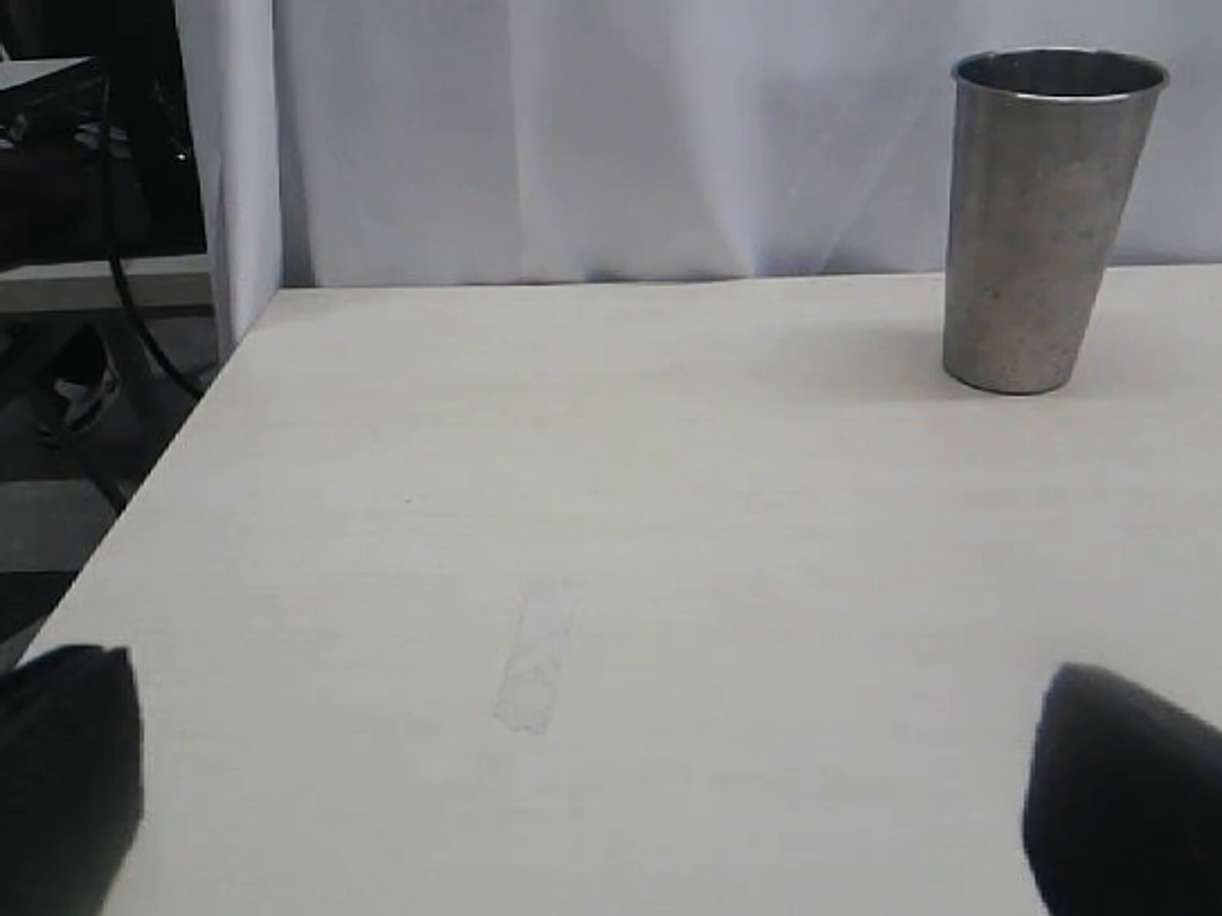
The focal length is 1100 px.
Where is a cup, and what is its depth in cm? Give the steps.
Location: (1049, 129)
Endpoints: (1047, 390), (1062, 48)
Size in pixels = sqrt((1062 - 1047)^2 + (390 - 48)^2) = 342 px
Actual size: about 15.8 cm
Depth = focal length * actual size / size in pixels = 1100 * 15.8 / 342 = 50.8 cm
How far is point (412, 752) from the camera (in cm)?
37.0
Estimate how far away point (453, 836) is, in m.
0.340
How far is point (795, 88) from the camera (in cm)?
62.5
